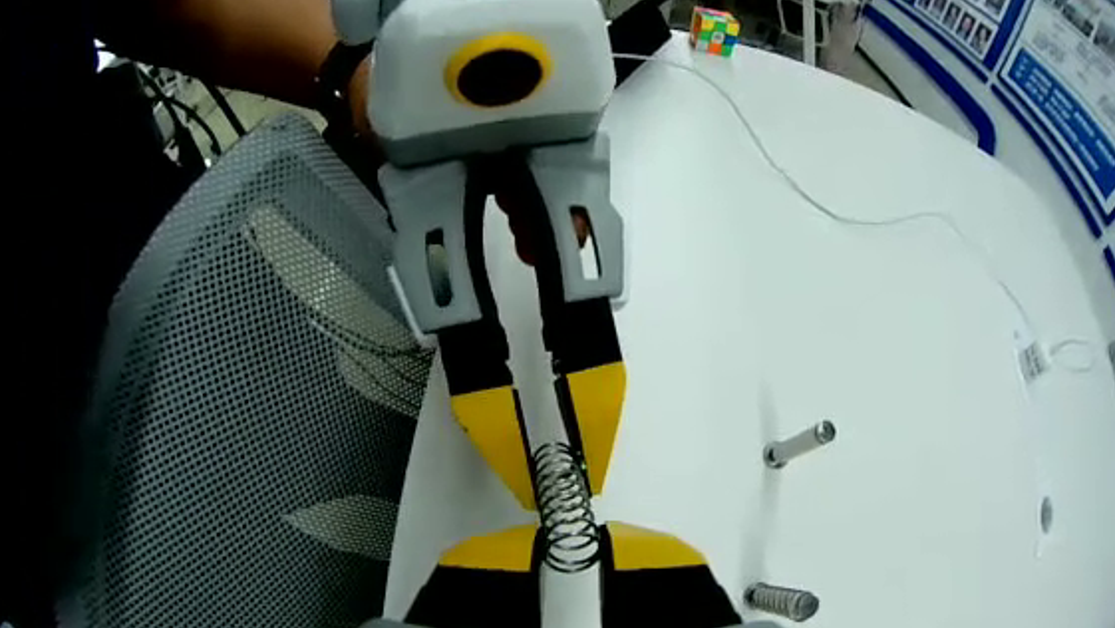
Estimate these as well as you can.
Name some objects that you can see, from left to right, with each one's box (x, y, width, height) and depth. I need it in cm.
1. rubik's cube: [690, 6, 49, 50], 44.9 cm
2. silver metal cylinder: [743, 582, 76, 40], 13.9 cm
3. silver metal cylinder: [763, 419, 74, 50], 21.3 cm

